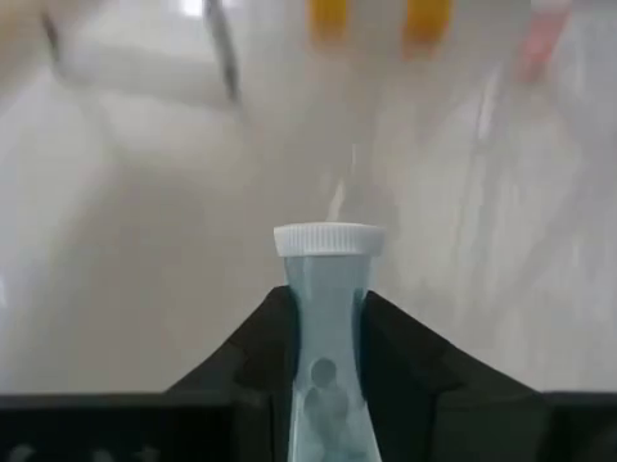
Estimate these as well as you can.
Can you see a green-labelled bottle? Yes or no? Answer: No.
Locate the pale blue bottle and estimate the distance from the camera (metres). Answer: column 325, row 336, 0.096 m
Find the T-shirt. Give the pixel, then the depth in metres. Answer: No T-shirt in this image.
